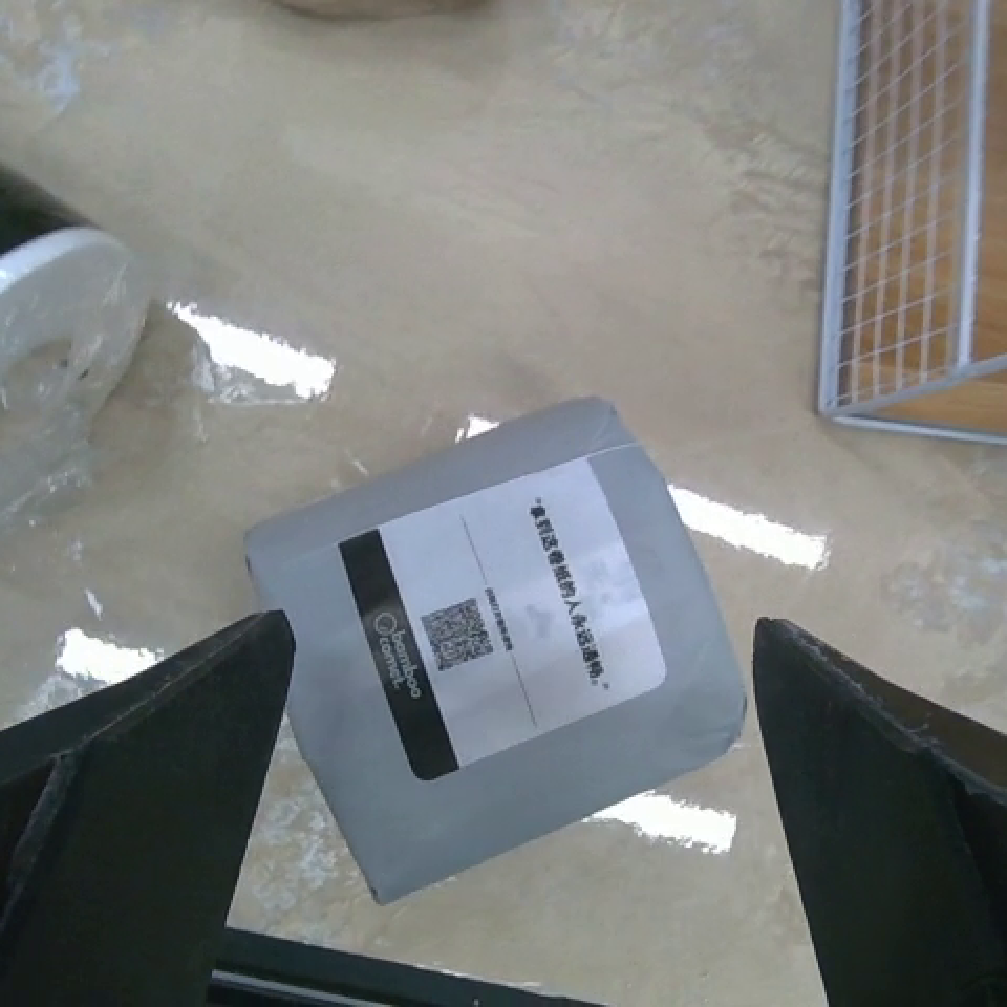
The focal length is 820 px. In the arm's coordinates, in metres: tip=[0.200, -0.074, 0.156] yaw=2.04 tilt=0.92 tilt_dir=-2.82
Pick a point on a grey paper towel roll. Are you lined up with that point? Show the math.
Grey paper towel roll: pixel (498, 661)
Going straight down, the gripper lands at: (483, 624)
Gap right in the image ≈ 0.004 m
Gap up in the image ≈ -0.009 m
Image right, in the arm's axes = (cos(yaw), sin(yaw)) = (cos(2.04), sin(2.04)) = (-0.452, 0.892)
Image up, in the arm's axes = (-sin(yaw), cos(yaw)) = (-0.892, -0.452)
Move = gap right * image right + gap up * image up = 0.004 * (-0.452, 0.892) + (-0.009) * (-0.892, -0.452) = (0.006, 0.008) m
New position = tip + move = (0.200, -0.074) + (0.006, 0.008) = (0.206, -0.066) m
Distance to move = sqrt(0.006^2 + 0.008^2) = 0.010 m
Lined up (within 0.02 m)? 0.010 < 0.02, so yes
